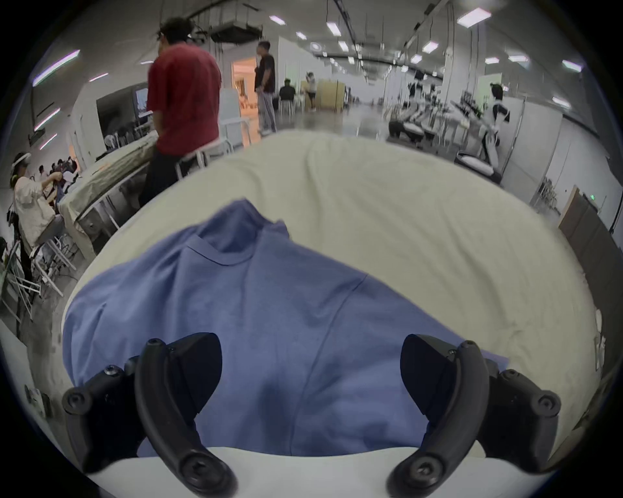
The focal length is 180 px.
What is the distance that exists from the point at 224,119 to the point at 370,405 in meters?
2.573

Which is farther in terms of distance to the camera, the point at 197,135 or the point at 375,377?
the point at 197,135

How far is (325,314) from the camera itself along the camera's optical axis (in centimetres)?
16.4

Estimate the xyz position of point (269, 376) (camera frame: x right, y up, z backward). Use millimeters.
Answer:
(-34, -103, -124)

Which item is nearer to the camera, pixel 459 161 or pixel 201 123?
pixel 201 123

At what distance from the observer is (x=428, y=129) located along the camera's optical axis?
10.845 feet

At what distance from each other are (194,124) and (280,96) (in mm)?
5661

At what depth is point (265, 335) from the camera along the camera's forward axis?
14.7cm

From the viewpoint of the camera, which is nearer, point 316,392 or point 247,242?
point 316,392

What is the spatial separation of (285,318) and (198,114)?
3.253 feet

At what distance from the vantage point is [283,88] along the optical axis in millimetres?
4181

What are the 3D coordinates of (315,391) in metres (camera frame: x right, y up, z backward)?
(0.003, -0.114, -0.121)

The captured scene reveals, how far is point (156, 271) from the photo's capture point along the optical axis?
0.165 metres

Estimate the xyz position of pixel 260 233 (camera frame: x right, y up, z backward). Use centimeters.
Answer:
(-6.1, 1.9, -21.2)

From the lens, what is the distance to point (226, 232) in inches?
7.84

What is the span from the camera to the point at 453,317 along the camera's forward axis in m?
0.168

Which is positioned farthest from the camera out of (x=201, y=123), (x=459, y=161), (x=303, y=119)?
(x=303, y=119)

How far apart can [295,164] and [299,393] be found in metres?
0.482

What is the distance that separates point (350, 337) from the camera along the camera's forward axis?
5.91 inches

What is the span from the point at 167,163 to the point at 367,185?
1038 millimetres

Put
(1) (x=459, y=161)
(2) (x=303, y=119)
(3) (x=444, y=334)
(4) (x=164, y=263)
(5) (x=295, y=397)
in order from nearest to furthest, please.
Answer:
(5) (x=295, y=397)
(3) (x=444, y=334)
(4) (x=164, y=263)
(1) (x=459, y=161)
(2) (x=303, y=119)

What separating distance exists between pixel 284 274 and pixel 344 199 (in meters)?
0.209

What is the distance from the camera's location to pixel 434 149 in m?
2.812
